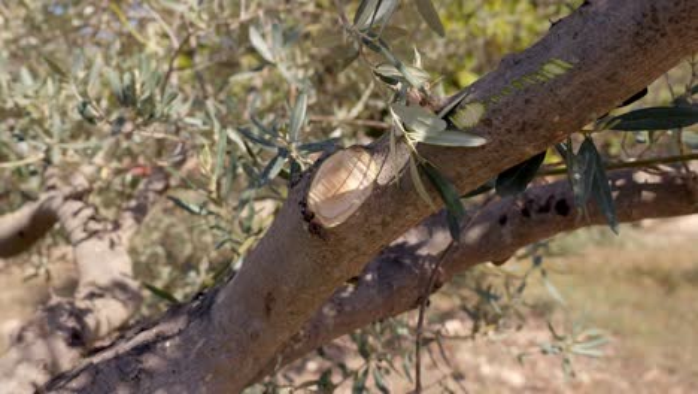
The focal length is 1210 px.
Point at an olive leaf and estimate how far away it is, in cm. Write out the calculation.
Location: (518, 176)
Edge pixels: (497, 193), (545, 154)
Size in pixels = √((545 − 497)² + (193 − 154)²) = 62 px
Physical size ≈ 3.8 cm
Depth = focal length × physical size / size in pixels = 1210 × 3.8 / 62 = 74.2 cm
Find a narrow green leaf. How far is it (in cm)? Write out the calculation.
Location: (603, 191)
Edge pixels: (588, 138), (613, 232)
Size in pixels = √((613 − 588)² + (232 − 138)²) = 97 px
Physical size ≈ 6.1 cm
Depth = focal length × physical size / size in pixels = 1210 × 6.1 / 97 = 76.1 cm
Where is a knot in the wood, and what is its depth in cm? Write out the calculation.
Location: (342, 185)
Edge pixels: (318, 223), (366, 149)
Size in pixels = √((366 − 318)² + (223 − 149)²) = 88 px
Physical size ≈ 5.3 cm
Depth = focal length × physical size / size in pixels = 1210 × 5.3 / 88 = 72.9 cm
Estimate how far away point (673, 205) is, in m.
1.05
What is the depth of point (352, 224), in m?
0.75
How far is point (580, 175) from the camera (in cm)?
74.7
